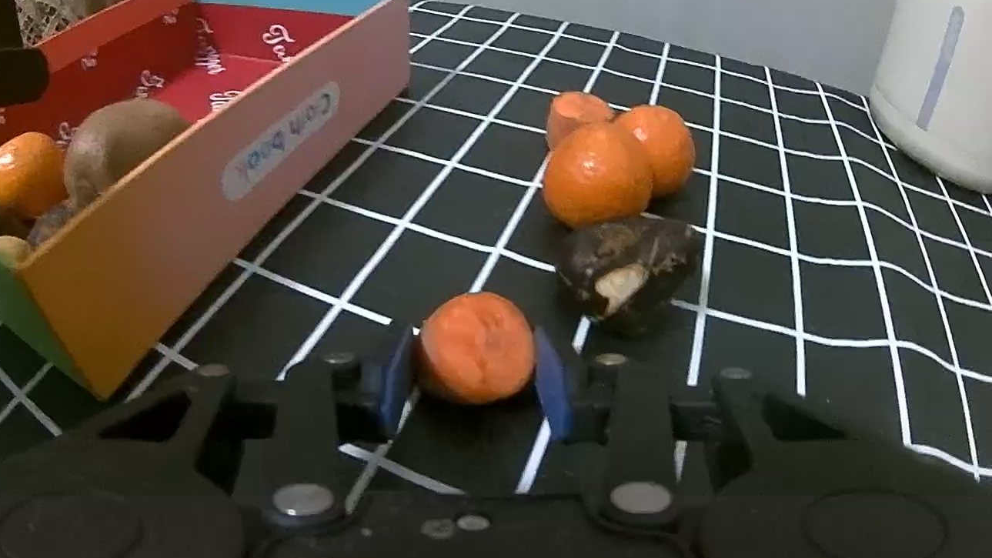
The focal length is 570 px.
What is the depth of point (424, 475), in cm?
14.0
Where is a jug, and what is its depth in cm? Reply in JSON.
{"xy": [942, 101], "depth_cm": 25.2}
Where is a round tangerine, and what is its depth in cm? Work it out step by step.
Position in the image: (596, 178)
Edge pixels: (544, 183), (648, 162)
Size in pixels = sqrt((648 - 544)^2 + (183 - 162)^2) = 106 px
Actual size: about 3.9 cm
Depth = focal length * actual size / size in pixels = 570 * 3.9 / 106 = 21.0 cm
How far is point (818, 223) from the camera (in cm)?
23.1
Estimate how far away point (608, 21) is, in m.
0.453
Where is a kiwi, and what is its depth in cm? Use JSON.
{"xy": [121, 133], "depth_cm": 19.1}
